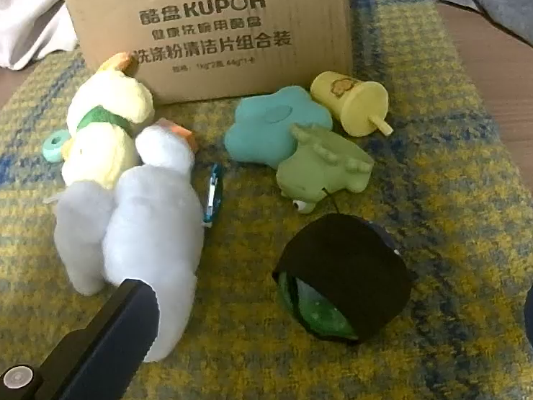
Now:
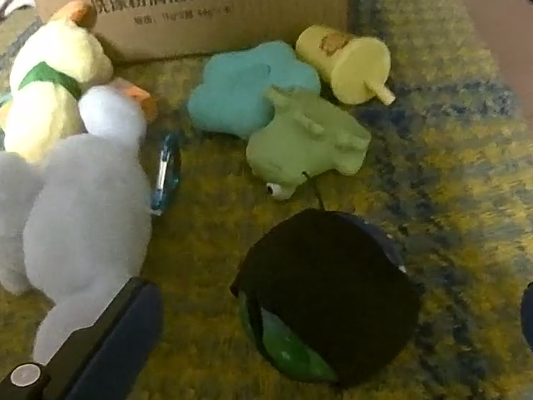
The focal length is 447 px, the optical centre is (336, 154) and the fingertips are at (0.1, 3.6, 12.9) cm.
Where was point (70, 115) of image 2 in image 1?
[128, 150]
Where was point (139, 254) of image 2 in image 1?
[197, 256]
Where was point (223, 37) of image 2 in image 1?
[249, 82]
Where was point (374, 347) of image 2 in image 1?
[381, 312]
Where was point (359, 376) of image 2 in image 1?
[371, 332]
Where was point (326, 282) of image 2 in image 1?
[345, 261]
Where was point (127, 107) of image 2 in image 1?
[178, 143]
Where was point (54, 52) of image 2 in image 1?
[109, 97]
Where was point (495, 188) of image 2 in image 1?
[475, 198]
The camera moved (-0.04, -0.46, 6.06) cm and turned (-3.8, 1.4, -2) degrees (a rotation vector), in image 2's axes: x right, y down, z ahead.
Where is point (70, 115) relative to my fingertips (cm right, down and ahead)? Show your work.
Same point in image 1: (128, 150)
Lens distortion: too large to triangulate
Depth: about 21.7 cm
Right of the camera: about -14.8 cm
Down from the camera: about -2.2 cm
Offset = (right, down, depth) - fingertips = (-14.8, -2.2, 21.7) - (0.1, 3.6, 12.9) = (-14.9, -5.8, 8.8) cm
Between the fingers? no
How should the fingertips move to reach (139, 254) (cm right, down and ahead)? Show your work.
Same point in image 1: (197, 256)
Lens distortion: too large to triangulate
Depth: about 17.2 cm
Right of the camera: about -8.3 cm
Down from the camera: about 4.2 cm
Offset = (right, down, depth) - fingertips = (-8.3, 4.2, 17.2) - (0.1, 3.6, 12.9) = (-8.4, 0.6, 4.3) cm
Between the fingers? no
